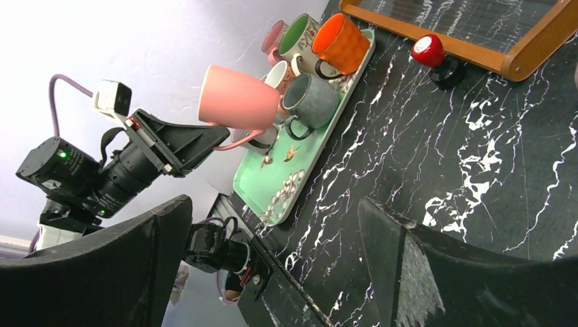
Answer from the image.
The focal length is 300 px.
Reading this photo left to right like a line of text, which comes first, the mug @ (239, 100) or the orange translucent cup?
the mug
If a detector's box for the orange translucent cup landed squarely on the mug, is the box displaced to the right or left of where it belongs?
left
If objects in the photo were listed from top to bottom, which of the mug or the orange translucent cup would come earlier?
the orange translucent cup
